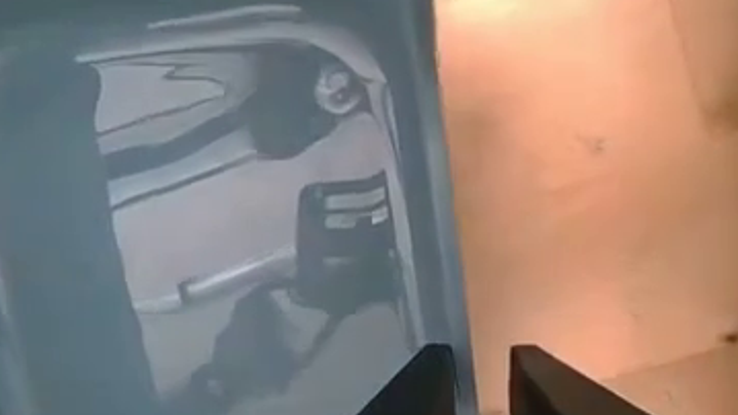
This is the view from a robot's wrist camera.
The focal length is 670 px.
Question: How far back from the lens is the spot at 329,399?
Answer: 0.159 m

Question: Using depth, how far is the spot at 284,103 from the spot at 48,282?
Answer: 0.073 m

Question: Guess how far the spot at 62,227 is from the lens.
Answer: 0.163 m

